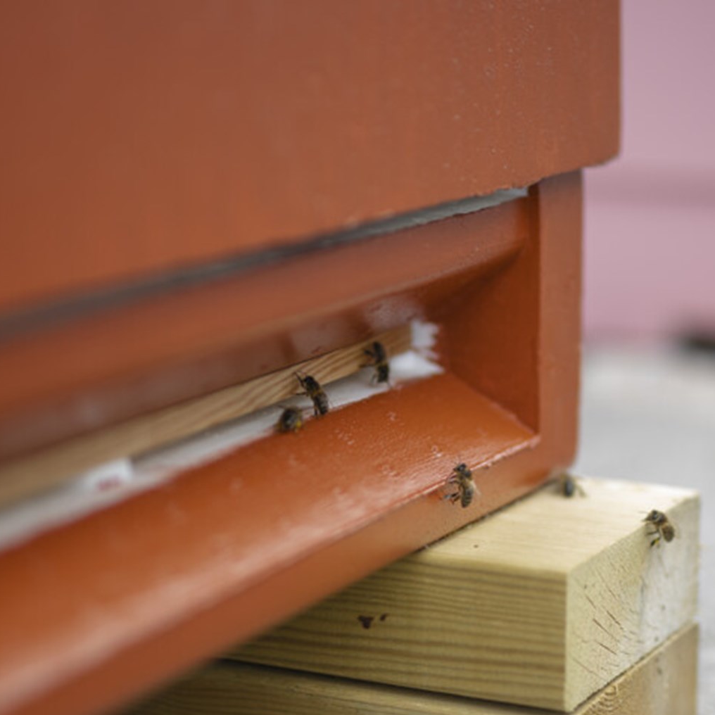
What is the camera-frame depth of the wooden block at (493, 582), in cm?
83.4
